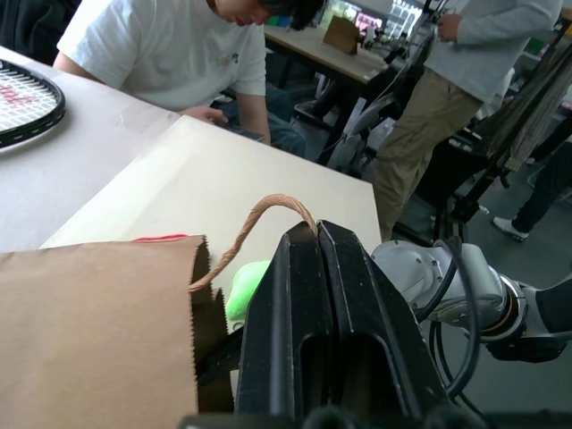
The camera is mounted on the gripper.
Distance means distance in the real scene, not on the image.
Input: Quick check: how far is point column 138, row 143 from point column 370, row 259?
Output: 51.1 cm
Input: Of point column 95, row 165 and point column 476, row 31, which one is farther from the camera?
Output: Point column 476, row 31 is more distant.
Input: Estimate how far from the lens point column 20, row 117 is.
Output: Its depth is about 44.0 cm.
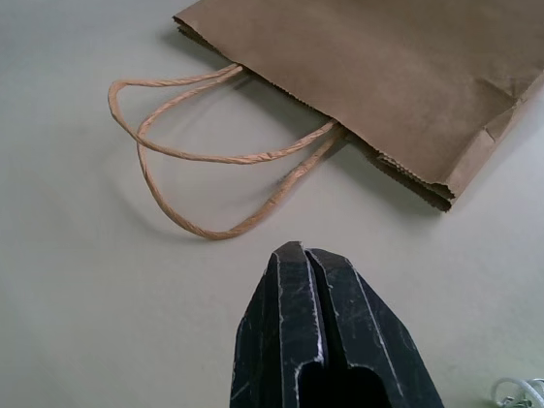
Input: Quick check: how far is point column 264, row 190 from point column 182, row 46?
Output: 11.7 cm
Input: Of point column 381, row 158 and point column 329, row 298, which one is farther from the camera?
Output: Point column 381, row 158 is more distant.
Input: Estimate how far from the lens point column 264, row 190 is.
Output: Its depth is about 17.7 cm.
